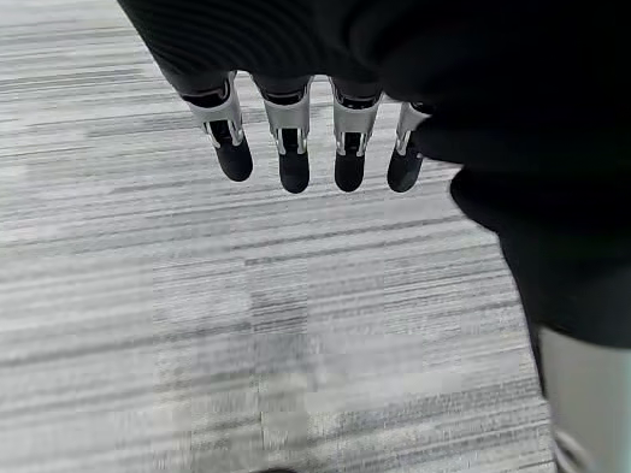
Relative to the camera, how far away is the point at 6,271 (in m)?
0.518

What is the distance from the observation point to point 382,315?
1.755 ft

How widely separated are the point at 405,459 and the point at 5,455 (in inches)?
19.03

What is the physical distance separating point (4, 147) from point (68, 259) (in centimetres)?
23.0

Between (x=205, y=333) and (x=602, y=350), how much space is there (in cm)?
49.7

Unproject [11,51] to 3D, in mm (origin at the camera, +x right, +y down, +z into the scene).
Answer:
(-540, -329, 690)

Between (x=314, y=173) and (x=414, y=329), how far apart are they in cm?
29.5

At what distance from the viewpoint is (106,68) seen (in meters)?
0.692

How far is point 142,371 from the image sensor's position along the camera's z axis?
48.1 cm

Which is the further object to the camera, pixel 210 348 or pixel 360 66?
pixel 210 348

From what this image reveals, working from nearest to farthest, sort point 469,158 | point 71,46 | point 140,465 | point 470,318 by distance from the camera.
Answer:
point 469,158 < point 140,465 < point 470,318 < point 71,46

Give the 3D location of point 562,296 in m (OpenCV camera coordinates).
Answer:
(0.043, 0.010, 0.065)

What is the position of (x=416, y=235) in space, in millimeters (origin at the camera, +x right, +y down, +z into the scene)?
(159, -1, 598)

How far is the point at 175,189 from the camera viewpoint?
595 millimetres

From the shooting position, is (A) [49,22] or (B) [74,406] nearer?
(B) [74,406]

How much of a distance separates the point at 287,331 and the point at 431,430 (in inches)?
9.02

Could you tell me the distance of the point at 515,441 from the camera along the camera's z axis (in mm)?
480

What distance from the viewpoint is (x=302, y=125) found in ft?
0.545

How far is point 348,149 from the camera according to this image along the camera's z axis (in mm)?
182

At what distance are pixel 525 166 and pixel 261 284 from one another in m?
0.499

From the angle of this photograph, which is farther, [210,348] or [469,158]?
[210,348]

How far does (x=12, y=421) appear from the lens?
1.457 ft

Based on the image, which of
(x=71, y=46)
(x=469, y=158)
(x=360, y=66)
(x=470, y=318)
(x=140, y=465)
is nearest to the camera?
(x=469, y=158)
